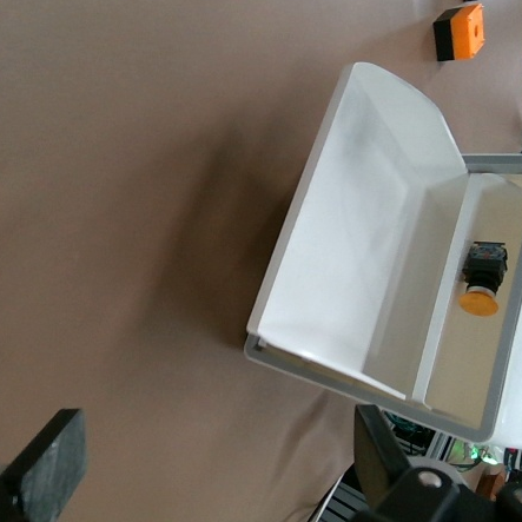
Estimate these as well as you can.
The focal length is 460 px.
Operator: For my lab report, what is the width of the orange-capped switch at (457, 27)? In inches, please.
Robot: I'd say 4 inches.
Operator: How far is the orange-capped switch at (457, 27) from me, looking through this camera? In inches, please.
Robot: Its depth is about 32 inches.
